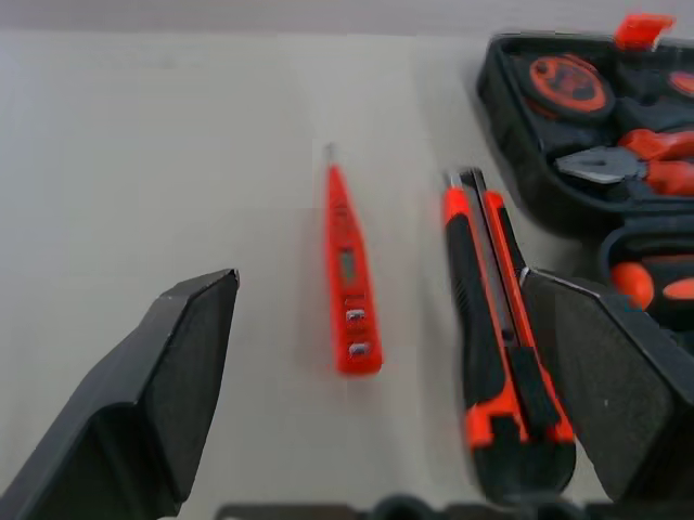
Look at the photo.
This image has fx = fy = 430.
the tester screwdriver @ (349, 284), width
15 mm

The tester screwdriver @ (349, 284) is how far from the camera?
162 mm

